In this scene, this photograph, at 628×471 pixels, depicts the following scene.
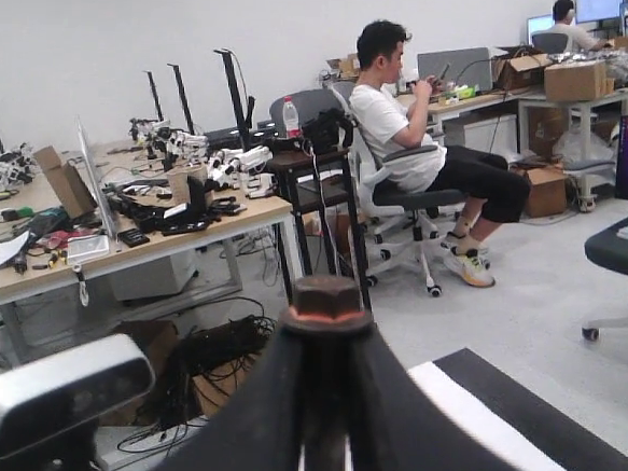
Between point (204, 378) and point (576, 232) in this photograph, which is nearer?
point (204, 378)

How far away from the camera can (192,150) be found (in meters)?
2.869

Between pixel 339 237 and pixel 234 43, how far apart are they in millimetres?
2326

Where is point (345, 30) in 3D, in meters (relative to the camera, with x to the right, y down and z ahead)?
(0.271, -1.776, 4.541)

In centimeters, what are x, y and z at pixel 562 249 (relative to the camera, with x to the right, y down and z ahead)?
(129.2, 7.2, 274.4)

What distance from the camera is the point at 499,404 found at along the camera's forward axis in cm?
75.2

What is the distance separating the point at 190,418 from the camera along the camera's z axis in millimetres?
1860

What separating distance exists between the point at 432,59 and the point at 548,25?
230.1 centimetres

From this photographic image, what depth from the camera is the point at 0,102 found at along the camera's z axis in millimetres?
3743

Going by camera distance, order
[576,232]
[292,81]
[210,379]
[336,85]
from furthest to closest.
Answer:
[292,81]
[576,232]
[336,85]
[210,379]

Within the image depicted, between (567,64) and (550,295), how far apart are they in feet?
4.854

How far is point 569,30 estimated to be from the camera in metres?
4.507

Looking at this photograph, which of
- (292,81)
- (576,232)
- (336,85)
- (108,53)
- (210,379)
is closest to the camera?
(210,379)

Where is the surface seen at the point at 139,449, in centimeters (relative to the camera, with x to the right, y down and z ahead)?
(-57.4, 70.5, 179.4)

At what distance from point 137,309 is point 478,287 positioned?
5.717 feet

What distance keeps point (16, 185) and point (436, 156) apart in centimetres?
236.8

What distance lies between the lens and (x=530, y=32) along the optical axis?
5127 mm

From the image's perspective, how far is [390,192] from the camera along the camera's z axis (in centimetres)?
249.4

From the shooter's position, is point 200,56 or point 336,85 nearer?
point 336,85

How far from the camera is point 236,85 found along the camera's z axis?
202.5cm

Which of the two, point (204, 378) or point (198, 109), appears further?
point (198, 109)

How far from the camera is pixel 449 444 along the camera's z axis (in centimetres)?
7.3

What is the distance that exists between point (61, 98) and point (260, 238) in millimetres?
1818
